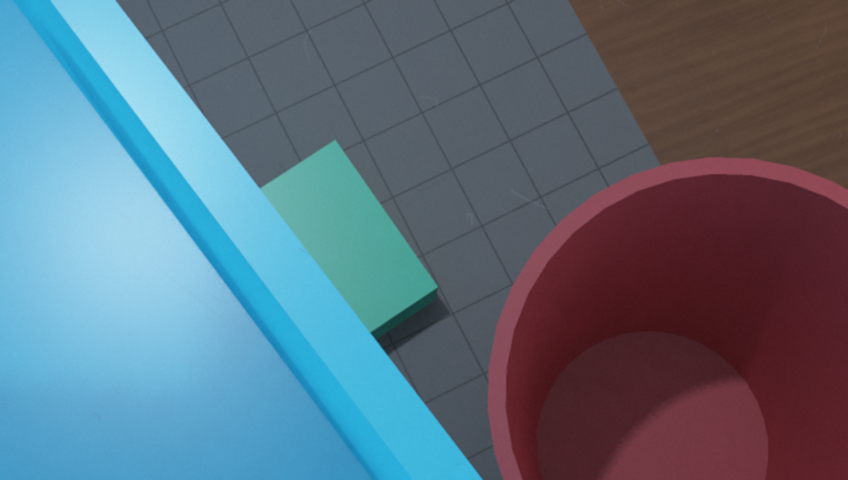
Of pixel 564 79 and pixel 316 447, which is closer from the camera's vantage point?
pixel 316 447

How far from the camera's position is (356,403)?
0.576ft

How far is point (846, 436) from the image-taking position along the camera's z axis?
0.299m

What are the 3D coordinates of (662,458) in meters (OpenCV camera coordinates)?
(0.054, 0.050, 0.340)

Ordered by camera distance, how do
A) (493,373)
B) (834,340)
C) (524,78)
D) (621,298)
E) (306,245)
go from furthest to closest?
(524,78) > (306,245) > (621,298) > (834,340) > (493,373)

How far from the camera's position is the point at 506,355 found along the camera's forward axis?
10.00 inches

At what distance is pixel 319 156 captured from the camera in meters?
0.345

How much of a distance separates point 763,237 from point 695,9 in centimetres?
107.6

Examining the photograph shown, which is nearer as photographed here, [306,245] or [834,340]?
[834,340]

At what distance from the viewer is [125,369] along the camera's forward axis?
1.129 feet

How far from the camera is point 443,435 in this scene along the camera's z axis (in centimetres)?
17.5

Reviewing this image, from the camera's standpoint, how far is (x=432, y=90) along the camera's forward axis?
14.30 inches

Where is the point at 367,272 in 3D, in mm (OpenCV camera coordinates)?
(-13, 7, 339)

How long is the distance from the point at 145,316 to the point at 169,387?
0.018m

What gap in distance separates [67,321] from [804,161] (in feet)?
3.404

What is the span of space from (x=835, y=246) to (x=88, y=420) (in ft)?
0.561

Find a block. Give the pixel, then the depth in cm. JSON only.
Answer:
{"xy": [352, 239], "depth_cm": 34.1}

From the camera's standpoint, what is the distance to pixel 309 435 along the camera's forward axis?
34.1 centimetres
